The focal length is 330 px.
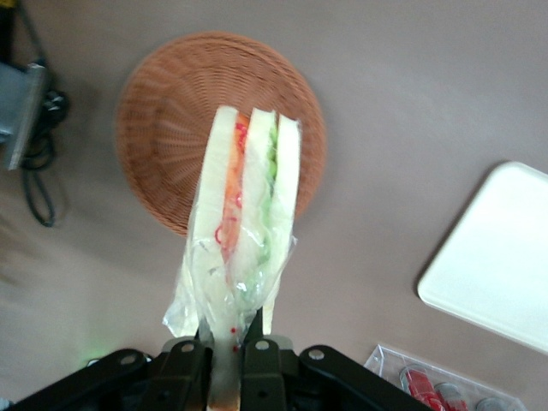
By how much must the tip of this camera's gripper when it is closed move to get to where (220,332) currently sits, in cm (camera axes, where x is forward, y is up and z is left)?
(-3.8, 0.6, 0.9)

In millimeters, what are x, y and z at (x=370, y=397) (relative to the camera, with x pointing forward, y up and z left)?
(88, -50, -25)

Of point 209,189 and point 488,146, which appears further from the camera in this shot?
point 488,146

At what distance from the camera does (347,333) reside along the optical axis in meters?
0.612

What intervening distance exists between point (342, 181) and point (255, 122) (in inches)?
14.47

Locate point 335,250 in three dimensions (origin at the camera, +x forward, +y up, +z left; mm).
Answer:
(558, -68, -99)

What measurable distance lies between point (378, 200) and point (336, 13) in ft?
0.900

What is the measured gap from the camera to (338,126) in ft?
1.609

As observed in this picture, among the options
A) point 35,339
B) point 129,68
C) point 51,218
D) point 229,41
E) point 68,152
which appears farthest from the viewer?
point 35,339

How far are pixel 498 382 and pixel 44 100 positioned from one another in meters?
0.904

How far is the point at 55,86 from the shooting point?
496mm

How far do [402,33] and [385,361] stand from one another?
1.832 feet

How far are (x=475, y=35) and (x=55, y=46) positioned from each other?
1.923 feet

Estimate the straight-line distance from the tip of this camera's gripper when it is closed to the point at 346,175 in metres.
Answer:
0.386

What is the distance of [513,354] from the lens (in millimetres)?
606

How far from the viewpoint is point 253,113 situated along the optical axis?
0.569 feet

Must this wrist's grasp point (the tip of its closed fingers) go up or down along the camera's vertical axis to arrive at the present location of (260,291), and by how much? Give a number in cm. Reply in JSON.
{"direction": "up", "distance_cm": 1.9}

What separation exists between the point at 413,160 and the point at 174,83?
0.369 metres

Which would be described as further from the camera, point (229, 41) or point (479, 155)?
point (479, 155)

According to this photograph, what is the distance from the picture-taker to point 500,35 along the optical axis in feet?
1.438

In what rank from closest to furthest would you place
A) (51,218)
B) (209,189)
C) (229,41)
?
(209,189)
(229,41)
(51,218)

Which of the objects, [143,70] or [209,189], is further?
[143,70]

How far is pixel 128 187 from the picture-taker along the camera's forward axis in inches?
21.39

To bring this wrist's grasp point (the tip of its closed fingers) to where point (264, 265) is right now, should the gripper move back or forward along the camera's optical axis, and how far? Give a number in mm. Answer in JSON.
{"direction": "back", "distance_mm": 27}

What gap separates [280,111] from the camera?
0.473 metres

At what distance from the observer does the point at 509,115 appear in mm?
470

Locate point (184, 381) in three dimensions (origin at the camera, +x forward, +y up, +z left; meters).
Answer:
(0.089, -0.046, 0.025)
